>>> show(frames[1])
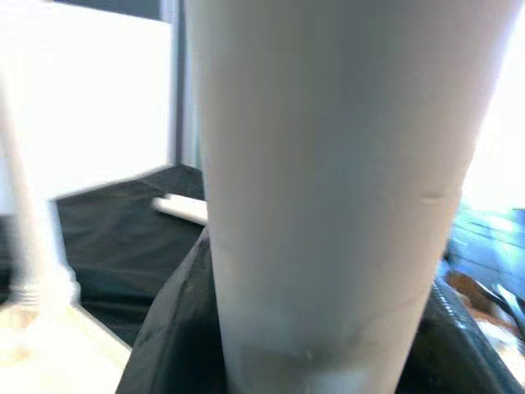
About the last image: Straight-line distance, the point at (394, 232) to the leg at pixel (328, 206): 0.011 m.
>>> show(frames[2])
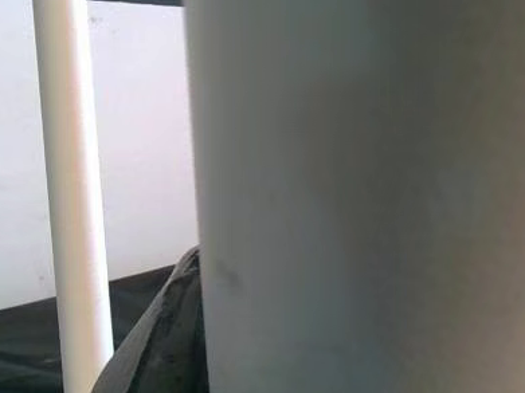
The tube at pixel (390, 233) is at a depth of 0.049 m.
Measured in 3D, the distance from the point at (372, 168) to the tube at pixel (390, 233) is 0.006 m.
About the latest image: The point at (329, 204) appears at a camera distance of 0.050 m.
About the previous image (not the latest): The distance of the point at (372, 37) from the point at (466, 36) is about 0.011 m.
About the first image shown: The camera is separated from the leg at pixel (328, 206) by 0.047 m.
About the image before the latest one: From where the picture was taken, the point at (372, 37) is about 0.039 m away.
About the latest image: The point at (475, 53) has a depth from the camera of 0.042 m.
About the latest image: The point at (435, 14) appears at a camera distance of 0.042 m.
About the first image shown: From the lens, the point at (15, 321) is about 0.291 m away.
